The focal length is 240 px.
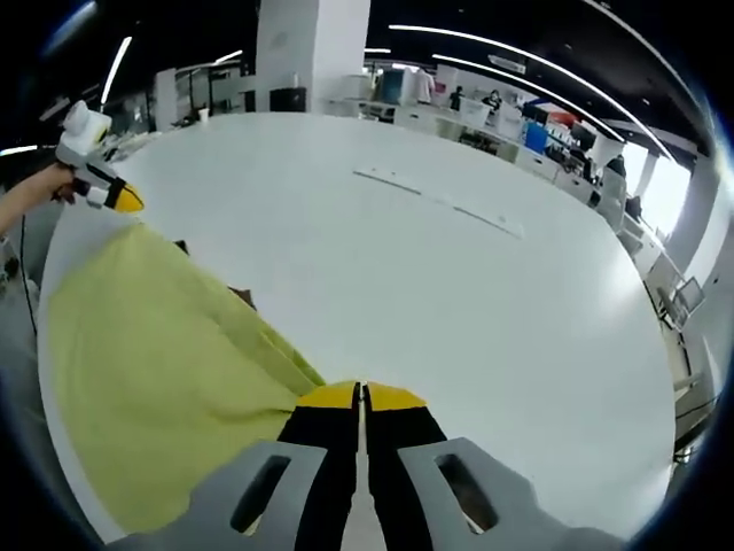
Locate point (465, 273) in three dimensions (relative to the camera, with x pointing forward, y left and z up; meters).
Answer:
(0.229, -0.102, 0.003)

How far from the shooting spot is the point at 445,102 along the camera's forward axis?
4476mm

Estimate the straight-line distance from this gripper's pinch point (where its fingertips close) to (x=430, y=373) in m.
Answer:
0.043

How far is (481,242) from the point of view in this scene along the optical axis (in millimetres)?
274

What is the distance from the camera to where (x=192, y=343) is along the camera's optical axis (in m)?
0.142

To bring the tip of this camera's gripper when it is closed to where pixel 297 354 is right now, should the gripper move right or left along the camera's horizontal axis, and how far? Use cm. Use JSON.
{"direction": "left", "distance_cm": 5.3}

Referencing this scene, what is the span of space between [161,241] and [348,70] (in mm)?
3237

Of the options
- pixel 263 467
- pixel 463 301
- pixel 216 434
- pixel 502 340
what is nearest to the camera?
pixel 263 467

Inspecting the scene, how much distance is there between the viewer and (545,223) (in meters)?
0.357

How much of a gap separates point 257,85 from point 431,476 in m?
3.656

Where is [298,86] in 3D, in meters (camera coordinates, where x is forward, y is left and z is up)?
(2.034, 0.712, 2.125)

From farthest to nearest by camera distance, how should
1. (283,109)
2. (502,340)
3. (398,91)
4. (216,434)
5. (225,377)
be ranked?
(283,109), (398,91), (502,340), (225,377), (216,434)

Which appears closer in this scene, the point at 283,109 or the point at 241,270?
the point at 241,270

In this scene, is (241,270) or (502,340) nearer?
(502,340)

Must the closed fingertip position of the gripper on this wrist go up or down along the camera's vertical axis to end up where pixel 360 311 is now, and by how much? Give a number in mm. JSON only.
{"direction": "up", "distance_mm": 29}

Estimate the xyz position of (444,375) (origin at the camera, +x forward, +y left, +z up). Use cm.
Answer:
(15.1, -5.6, -6.8)

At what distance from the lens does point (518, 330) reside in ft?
0.595

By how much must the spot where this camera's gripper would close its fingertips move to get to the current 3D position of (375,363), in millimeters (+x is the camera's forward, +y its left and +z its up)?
(28, 3, -2)

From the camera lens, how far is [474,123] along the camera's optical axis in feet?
5.425

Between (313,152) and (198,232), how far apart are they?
326 mm

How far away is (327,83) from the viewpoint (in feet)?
6.994

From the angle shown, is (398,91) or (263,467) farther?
(398,91)

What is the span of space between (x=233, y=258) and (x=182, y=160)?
512 mm

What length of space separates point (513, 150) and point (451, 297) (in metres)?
2.292

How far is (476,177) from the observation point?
0.464 meters

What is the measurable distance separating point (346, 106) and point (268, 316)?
3.237 m

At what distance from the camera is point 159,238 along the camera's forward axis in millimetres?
223
